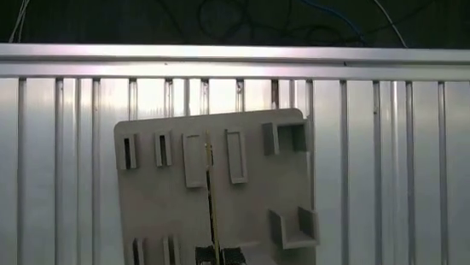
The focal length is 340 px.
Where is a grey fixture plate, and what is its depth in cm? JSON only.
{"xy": [253, 206], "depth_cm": 36.7}
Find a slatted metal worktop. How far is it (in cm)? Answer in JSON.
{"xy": [28, 180], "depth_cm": 36.4}
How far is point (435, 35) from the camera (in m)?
1.282
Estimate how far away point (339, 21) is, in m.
1.254
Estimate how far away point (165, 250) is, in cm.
34.5
